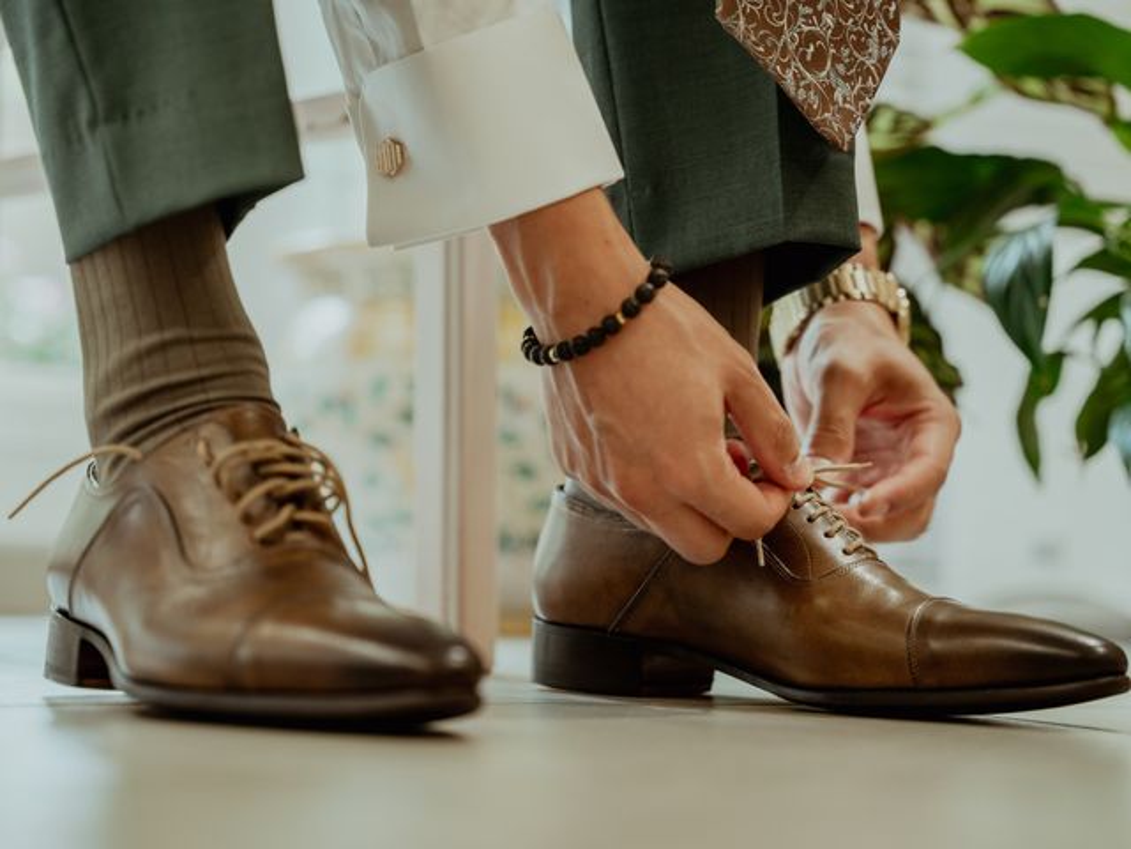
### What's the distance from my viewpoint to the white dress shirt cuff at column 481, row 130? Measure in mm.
1074 millimeters from the camera.

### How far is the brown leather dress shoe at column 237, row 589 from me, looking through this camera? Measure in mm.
Its depth is about 958 millimeters.

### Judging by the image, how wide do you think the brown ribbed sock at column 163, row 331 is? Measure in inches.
Approximately 3.5 inches.

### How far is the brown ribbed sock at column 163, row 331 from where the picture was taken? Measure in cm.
The depth is 104.6 centimeters.

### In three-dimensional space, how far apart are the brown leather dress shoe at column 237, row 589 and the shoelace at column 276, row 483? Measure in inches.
Roughly 2.5 inches in a straight line.

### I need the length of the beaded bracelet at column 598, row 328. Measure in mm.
I'd put the beaded bracelet at column 598, row 328 at 83 millimeters.

